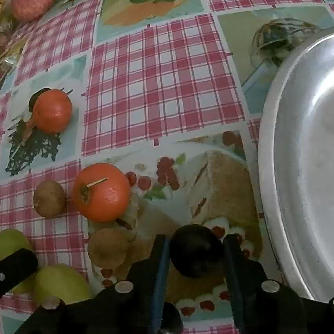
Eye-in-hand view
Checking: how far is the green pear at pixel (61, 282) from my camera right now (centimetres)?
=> About 12.2cm.
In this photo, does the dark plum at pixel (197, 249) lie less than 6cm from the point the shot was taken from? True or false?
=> false
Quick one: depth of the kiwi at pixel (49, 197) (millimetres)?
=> 153mm or so.
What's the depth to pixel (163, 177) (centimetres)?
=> About 15.4cm.
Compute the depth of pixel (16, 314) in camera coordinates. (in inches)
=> 6.1in or so.
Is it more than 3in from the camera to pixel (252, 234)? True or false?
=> true
